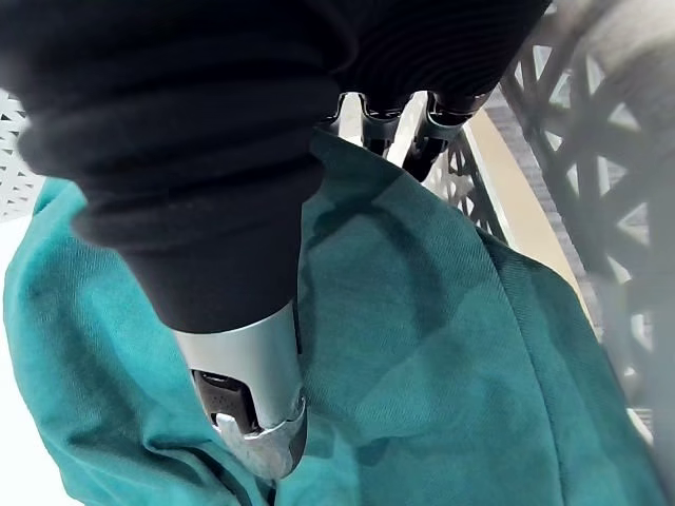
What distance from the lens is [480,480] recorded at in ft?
0.353

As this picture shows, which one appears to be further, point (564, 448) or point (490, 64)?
point (564, 448)

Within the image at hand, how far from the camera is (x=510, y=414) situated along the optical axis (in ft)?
0.346

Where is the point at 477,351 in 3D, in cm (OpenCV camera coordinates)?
(4.9, 2.8, 10.5)

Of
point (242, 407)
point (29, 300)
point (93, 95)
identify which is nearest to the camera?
point (93, 95)

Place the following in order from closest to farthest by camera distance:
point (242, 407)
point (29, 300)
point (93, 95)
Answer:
point (93, 95), point (242, 407), point (29, 300)

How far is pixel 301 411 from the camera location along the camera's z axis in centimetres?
8.0

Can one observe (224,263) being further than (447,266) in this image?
No

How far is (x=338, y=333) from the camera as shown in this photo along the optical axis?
10.2 cm

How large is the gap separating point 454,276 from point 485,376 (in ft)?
0.113

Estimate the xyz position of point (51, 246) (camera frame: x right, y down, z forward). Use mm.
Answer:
(-84, -6, 98)

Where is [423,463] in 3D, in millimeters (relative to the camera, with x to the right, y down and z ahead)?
(34, 69, 112)

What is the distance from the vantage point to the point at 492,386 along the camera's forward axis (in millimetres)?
105

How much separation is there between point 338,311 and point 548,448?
8.2 centimetres

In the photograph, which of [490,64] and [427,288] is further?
[427,288]

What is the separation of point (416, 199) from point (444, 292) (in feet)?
0.105

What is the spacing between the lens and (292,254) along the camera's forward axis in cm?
6.0

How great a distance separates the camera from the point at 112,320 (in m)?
0.102

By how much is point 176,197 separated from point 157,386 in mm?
89

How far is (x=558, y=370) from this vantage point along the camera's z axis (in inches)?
4.14

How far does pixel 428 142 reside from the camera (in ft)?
0.400

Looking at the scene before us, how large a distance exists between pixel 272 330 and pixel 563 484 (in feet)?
0.370
